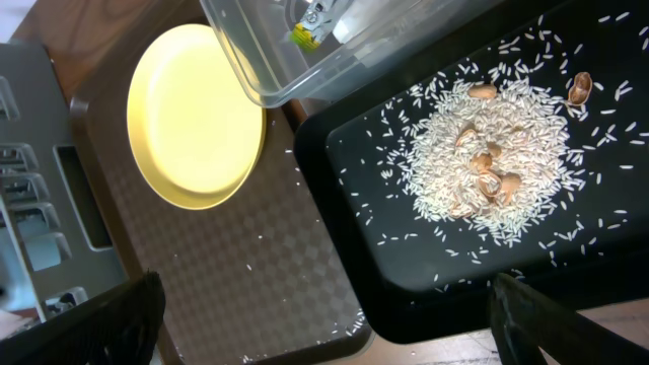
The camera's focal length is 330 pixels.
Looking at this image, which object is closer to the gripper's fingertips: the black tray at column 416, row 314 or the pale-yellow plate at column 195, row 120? The black tray
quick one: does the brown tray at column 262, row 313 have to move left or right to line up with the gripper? Right
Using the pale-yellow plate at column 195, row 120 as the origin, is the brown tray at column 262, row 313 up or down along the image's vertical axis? Down
